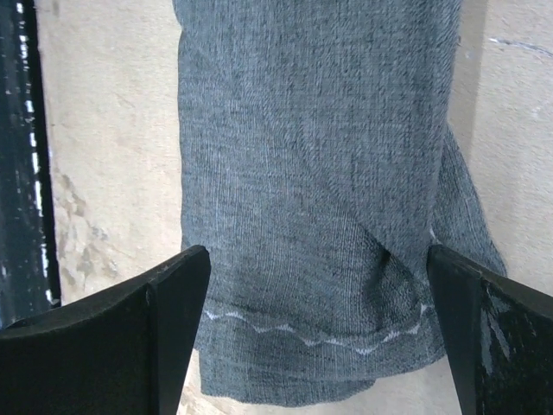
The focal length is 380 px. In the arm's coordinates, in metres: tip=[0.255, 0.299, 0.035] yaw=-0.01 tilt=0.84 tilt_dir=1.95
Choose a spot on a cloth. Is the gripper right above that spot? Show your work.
Cloth: at (327, 179)
Spot straight below the gripper: (319, 251)
Offset right in the picture ~ 0.004 m
Offset up in the picture ~ 0.029 m
Picture right, in the arm's axes = (cos(yaw), sin(yaw)) = (cos(-0.01), sin(-0.01)) = (1.000, -0.010)
Picture up, in the arm's axes = (-sin(yaw), cos(yaw)) = (0.010, 1.000)
Move = offset right * picture right + offset up * picture up = 0.004 * (1.000, -0.010) + 0.029 * (0.010, 1.000) = (0.004, 0.029) m
Goal = tip + move = (0.255, 0.299) + (0.004, 0.029) = (0.259, 0.328) m
Distance to move = sqrt(0.004**2 + 0.029**2) = 0.029 m
Lined up (within 0.02 m)? 0.029 >= 0.02, so no
